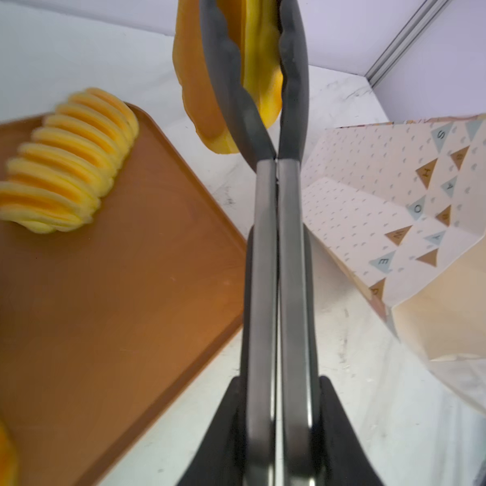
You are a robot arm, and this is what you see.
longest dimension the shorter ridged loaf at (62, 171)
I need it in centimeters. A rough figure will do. ~14 centimeters.
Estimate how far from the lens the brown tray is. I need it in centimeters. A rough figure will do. ~24 centimeters.
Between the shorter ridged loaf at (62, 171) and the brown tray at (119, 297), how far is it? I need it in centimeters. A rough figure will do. ~11 centimeters.
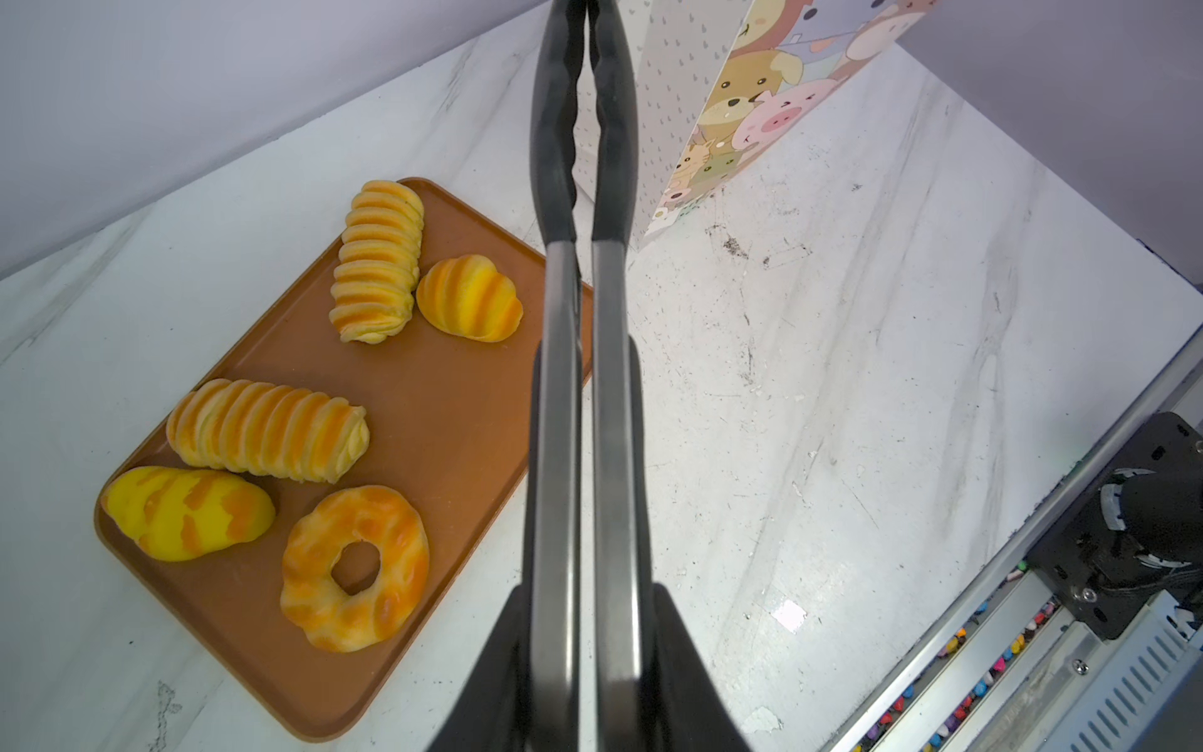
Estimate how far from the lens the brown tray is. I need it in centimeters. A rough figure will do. ~37 centimeters.
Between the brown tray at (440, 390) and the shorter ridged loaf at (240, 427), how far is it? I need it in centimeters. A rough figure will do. ~14 centimeters.
